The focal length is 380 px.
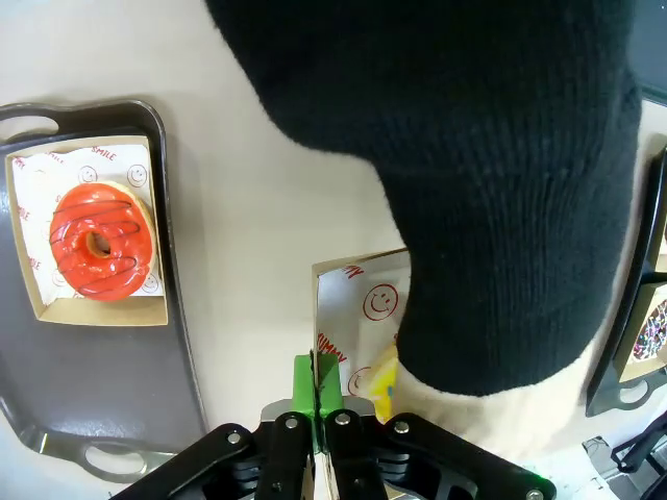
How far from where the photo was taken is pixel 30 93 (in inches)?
8.88

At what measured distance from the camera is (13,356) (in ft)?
1.002

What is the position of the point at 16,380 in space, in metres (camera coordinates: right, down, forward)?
(-0.364, 0.144, 0.317)

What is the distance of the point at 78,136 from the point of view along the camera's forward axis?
0.243m

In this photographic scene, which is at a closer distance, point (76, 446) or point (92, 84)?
point (92, 84)

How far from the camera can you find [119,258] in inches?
9.55

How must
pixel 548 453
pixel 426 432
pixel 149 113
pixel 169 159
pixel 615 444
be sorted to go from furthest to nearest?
pixel 615 444 → pixel 548 453 → pixel 169 159 → pixel 149 113 → pixel 426 432

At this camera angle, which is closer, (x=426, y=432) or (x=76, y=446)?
(x=426, y=432)

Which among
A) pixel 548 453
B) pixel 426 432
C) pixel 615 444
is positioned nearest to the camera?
pixel 426 432

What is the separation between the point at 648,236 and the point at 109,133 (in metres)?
0.542

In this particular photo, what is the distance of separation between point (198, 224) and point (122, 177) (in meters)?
0.072

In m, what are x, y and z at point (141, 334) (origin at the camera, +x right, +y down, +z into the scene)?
(-0.169, 0.071, 0.312)

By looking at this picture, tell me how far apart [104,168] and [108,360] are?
18.8 cm

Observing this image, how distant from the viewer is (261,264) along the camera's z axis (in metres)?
0.307

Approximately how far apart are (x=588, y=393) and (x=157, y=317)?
54.2cm

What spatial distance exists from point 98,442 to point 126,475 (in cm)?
5.2

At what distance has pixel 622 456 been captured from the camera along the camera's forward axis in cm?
128.6

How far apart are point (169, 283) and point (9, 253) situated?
17.3 cm

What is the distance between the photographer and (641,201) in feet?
1.076

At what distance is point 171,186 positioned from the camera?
0.276m

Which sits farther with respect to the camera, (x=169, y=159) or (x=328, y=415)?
(x=169, y=159)

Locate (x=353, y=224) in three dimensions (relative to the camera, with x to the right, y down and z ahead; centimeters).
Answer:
(2.2, -2.7, 30.5)

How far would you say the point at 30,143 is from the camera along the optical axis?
0.236 metres
